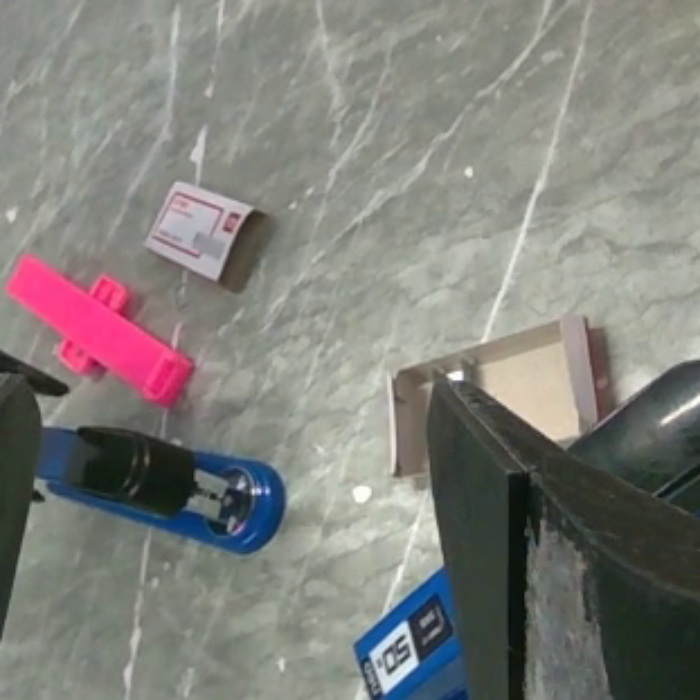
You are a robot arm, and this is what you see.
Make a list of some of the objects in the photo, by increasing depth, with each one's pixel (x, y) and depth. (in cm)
small cardboard box: [548, 374], 32.6 cm
small cardboard box: [217, 237], 45.9 cm
pink plastic part: [95, 329], 48.7 cm

